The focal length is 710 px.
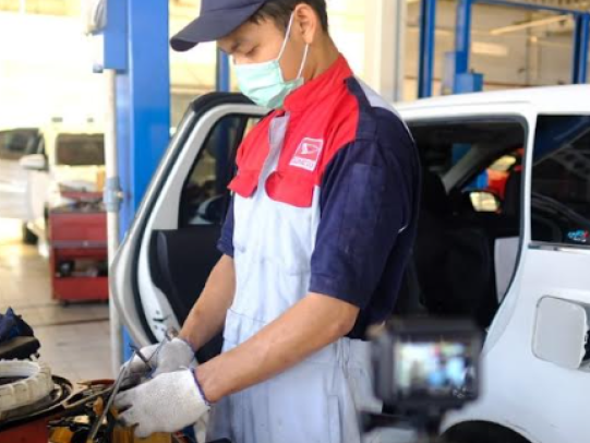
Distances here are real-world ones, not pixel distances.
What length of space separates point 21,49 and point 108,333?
28.6 feet

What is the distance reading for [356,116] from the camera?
1.49 meters

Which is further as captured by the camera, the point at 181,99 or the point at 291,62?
the point at 181,99

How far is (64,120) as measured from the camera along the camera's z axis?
419 inches

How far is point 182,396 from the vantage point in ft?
4.53

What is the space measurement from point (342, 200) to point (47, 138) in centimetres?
845

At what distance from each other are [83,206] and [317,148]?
6.06m

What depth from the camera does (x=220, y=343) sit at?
2.82 m

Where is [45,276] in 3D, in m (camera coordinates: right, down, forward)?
(-3.01, 0.66, 8.42)

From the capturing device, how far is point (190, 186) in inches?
125

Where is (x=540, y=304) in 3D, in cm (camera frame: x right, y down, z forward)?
(66, 23, 193)

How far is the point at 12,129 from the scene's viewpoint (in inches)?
435

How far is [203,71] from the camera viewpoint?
10.2 meters

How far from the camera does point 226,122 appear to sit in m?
3.39

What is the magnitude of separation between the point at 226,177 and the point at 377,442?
1.93m

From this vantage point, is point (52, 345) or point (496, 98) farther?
point (52, 345)

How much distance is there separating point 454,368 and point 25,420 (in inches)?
27.2

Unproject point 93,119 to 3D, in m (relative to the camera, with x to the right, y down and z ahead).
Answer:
(-3.26, -1.65, 11.38)

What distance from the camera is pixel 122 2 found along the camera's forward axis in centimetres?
323

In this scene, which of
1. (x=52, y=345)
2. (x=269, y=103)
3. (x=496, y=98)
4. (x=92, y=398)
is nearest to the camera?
(x=92, y=398)

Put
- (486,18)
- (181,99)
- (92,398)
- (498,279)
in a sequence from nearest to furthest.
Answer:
(92,398) → (498,279) → (181,99) → (486,18)

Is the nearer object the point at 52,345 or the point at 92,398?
the point at 92,398

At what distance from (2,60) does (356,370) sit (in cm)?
1297
